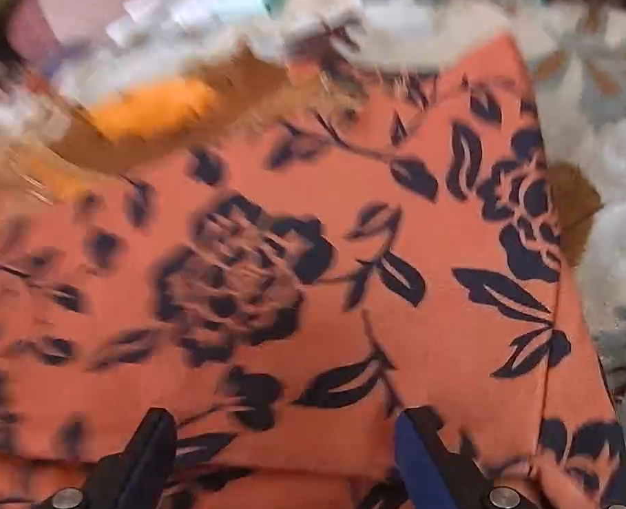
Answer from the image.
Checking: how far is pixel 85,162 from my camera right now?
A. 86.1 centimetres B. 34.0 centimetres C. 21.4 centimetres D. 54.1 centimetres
C.
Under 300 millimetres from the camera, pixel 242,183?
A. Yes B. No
A.
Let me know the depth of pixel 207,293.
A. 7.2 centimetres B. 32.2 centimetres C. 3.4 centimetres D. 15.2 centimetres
D.
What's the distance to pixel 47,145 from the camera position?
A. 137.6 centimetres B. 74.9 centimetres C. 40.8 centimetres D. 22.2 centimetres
D.
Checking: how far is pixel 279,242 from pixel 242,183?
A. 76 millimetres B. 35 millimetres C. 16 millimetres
B.
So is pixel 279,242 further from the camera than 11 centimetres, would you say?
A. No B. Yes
B.
